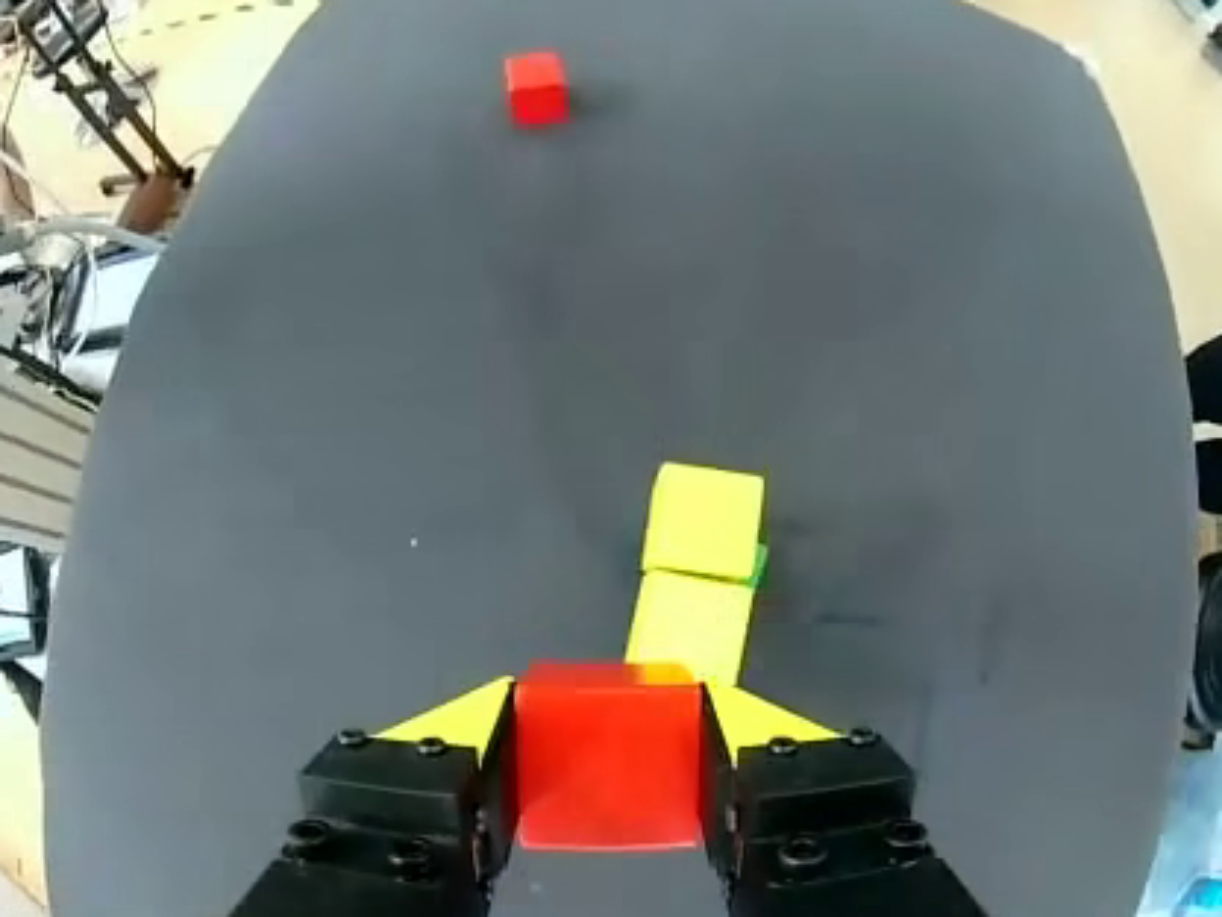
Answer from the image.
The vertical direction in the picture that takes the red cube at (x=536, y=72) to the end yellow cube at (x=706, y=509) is down.
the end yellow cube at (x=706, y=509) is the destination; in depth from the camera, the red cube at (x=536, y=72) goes closer
